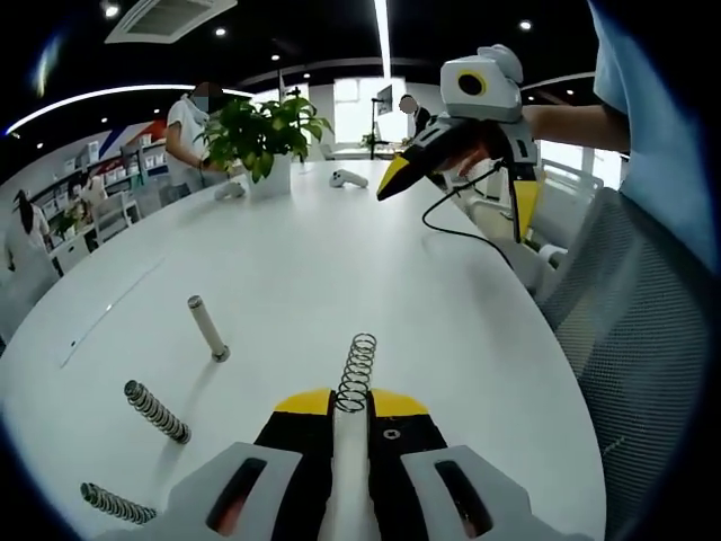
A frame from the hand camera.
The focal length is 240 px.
Depth-wise, of the point at 340,211 and the point at 452,435, the nearer is the point at 452,435.
The z-distance from the camera to the point at 374,232 is thirty-eight centimetres.
Along the camera's viewing axis, the point at 216,204 is sixty-seven centimetres out.
Judging by eye, the point at 435,419 is thirteen centimetres from the camera.
